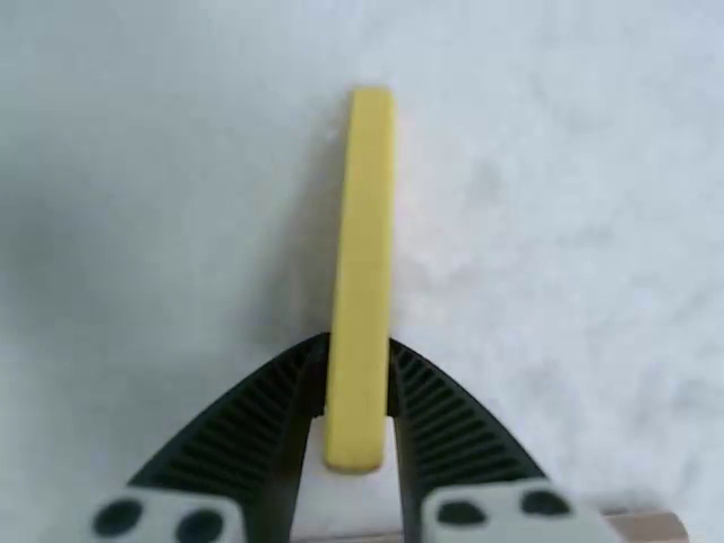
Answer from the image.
In this photo, does the surface at (252, 93) lie less than 8 centimetres from the point the shot was taken from? Reply YES or NO.
NO
Can you tell me which is farther away, the surface at (186, 83) or the surface at (689, 511)?
surface at (689, 511)
Tell me how far into the scene the surface at (293, 195) sits, measured from the camera. (in cm) Just the number.
14.1
Which of these is closer to the viewer: the surface at (49, 458) or the surface at (406, 267)?
surface at (406, 267)
Give me the range from the camera to the surface at (188, 17). (in cm) Just the number.
12.3
Say how far the surface at (293, 195) is from the surface at (689, 511). (in cm) Just the number.
16.6
